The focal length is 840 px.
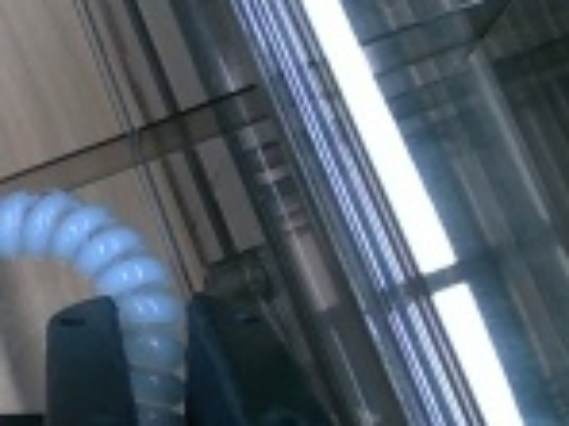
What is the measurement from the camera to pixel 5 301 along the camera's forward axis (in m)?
0.21

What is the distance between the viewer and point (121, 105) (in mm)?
229

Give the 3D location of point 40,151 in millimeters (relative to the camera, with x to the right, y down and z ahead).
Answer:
(-66, -17, 222)

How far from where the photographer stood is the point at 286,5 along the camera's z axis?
0.441 feet

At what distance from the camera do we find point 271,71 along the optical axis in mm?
134

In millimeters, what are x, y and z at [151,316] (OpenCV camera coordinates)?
(-16, 12, 100)

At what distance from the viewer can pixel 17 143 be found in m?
0.22

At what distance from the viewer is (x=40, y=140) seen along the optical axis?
22.2 centimetres

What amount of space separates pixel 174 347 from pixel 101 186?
0.423ft

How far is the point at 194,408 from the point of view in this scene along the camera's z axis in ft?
0.30

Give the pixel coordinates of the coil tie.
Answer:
(9, 351)

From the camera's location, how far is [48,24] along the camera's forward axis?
0.757 ft
